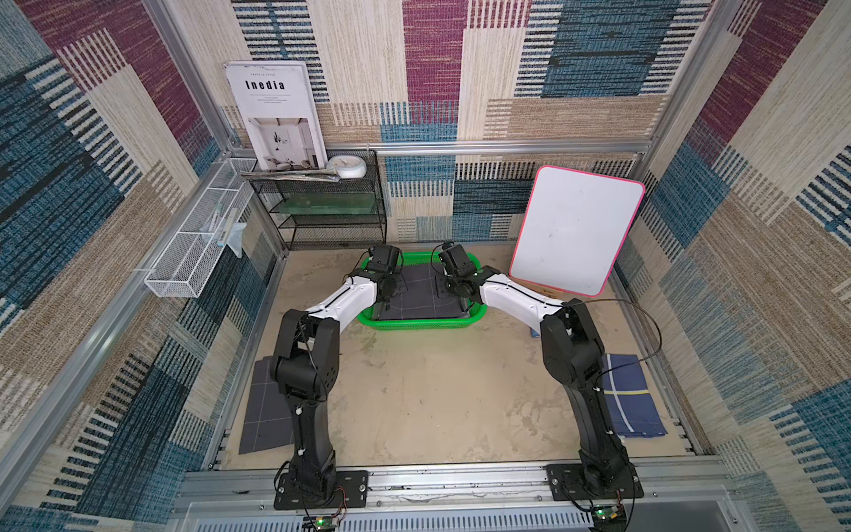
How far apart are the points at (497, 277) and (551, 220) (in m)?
0.34
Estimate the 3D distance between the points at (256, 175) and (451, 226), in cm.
64.2
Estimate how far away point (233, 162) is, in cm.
92.3
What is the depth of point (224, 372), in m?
0.92
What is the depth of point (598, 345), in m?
0.59
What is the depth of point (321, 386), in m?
0.53
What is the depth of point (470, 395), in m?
0.89
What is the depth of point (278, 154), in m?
0.88
